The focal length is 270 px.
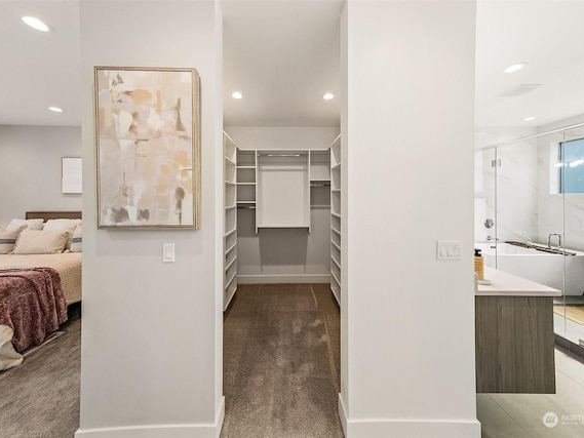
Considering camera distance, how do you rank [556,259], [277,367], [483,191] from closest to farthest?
1. [277,367]
2. [556,259]
3. [483,191]

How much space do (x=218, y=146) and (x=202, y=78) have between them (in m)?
0.39

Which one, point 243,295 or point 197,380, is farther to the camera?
point 243,295

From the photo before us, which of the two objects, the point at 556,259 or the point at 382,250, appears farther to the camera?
the point at 556,259

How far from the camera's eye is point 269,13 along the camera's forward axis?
1.81m

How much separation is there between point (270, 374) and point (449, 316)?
4.66 feet

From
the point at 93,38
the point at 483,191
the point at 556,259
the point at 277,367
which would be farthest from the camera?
the point at 483,191

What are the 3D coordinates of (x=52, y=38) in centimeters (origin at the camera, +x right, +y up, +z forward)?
(-188, 142, 213)

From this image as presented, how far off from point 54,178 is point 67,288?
7.67ft

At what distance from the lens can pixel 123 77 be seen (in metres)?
1.52

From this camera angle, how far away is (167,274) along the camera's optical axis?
5.22ft

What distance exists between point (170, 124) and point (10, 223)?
458 cm

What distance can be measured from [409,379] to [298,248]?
10.1 feet

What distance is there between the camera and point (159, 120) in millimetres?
1537

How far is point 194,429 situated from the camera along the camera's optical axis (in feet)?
5.20

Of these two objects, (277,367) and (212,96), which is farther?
(277,367)

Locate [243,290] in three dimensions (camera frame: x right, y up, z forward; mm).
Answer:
(-756, -1123, 4249)

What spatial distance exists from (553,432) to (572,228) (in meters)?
2.07

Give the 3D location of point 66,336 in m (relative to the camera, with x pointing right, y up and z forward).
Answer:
(-2.38, -1.24, 2.85)

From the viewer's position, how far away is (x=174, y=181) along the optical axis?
1.55 metres

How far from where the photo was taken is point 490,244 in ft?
13.6

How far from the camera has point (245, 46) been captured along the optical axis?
2187 millimetres

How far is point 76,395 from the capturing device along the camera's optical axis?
6.57 ft
